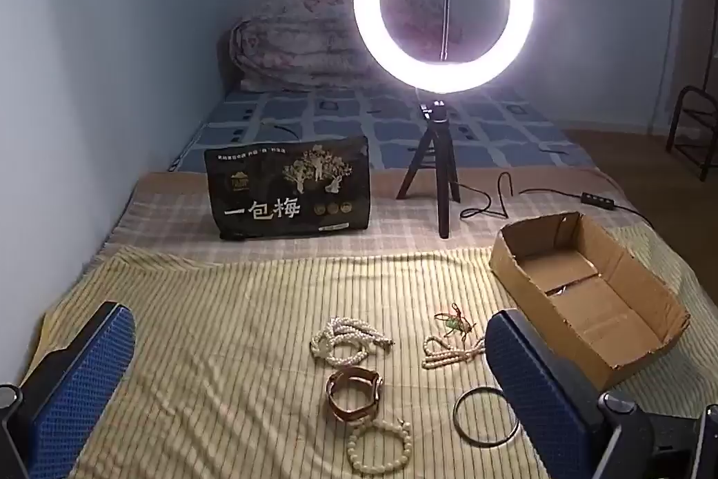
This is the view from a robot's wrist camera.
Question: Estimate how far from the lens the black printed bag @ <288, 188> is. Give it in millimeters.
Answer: about 627 mm

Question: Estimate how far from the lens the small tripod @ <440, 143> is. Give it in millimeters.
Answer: about 626 mm

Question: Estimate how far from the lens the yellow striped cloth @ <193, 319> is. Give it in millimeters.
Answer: about 498 mm

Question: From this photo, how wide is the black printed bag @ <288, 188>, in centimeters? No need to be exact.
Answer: about 15 cm

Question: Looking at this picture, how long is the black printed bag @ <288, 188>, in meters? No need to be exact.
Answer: about 0.24 m

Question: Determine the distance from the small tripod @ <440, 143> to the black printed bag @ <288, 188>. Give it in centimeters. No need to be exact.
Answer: about 24 cm

